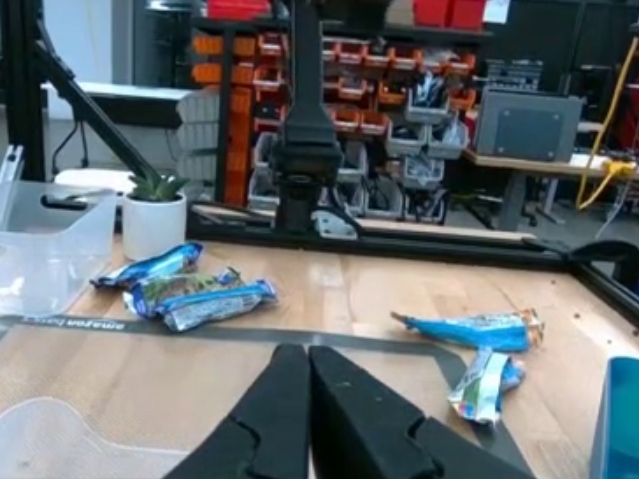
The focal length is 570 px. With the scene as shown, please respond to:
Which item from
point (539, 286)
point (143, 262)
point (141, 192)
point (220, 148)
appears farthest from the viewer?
point (220, 148)

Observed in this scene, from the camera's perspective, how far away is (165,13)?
4.20 meters

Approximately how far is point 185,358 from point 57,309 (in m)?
0.15

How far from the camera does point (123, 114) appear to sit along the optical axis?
11.267 feet

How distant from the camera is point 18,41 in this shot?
2.233 ft

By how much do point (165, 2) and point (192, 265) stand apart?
4079 mm

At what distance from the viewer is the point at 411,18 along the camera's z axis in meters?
2.22

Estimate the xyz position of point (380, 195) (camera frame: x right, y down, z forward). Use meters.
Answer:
(0.251, -0.187, 2.522)

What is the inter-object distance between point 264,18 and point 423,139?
0.86 m

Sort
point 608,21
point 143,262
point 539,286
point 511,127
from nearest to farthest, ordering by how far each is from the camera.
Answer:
point 143,262
point 539,286
point 511,127
point 608,21

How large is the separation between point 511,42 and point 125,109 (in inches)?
97.60

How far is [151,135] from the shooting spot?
350.8 centimetres

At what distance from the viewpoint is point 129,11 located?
4166 mm

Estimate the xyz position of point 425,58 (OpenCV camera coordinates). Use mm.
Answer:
(395, -688, 2265)

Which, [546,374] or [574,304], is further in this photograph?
[574,304]

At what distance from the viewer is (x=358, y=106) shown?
234.7cm

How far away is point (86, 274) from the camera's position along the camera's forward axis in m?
0.57

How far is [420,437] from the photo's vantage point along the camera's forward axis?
0.223 ft

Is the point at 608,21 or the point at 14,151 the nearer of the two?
the point at 14,151

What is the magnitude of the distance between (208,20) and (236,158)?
2.081 feet

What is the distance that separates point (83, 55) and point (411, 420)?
185.81 inches

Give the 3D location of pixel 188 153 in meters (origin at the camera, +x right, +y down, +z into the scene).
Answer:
(-0.677, -0.440, 2.882)

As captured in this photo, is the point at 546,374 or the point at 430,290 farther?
the point at 430,290
